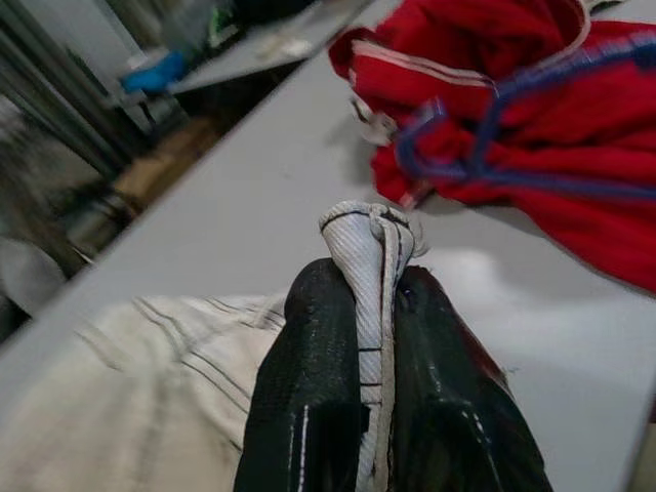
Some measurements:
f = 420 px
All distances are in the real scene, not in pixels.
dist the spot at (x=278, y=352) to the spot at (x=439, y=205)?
32.5 centimeters.
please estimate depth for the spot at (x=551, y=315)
25.4 centimeters.
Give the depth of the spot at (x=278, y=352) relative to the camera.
6.5 centimeters.
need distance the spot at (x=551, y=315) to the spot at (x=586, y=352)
2.9 centimeters.
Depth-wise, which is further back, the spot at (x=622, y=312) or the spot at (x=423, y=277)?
The spot at (x=622, y=312).
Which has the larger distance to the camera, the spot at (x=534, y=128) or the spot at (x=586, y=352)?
The spot at (x=534, y=128).
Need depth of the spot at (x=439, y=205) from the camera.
36.9 centimeters.
